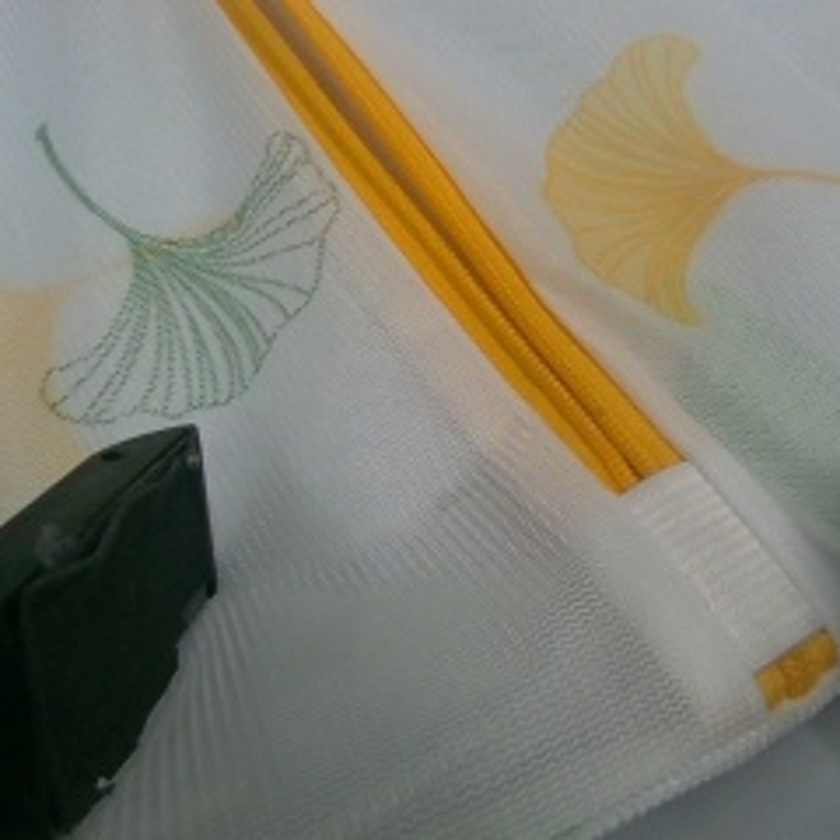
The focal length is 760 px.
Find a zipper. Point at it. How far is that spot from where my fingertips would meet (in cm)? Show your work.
Where the fingertips would meet: at (541, 463), depth ≈ 11.2 cm
Zipper: at (376, 148), depth ≈ 12.4 cm
Ahead = object depth - fingertip depth = 12.4 - 11.2 = 1.2 cm
Right of the fingertips ≈ -2.6 cm
Down from the fingertips ≈ -5.1 cm
Total distance = sqrt(ahead^2 + right^2 + down^2) = sqrt(1.2^2 + (-2.6)^2 + (-5.1)^2) = 5.8 cm
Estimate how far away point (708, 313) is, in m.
0.11
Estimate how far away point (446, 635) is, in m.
0.08
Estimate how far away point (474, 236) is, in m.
0.12
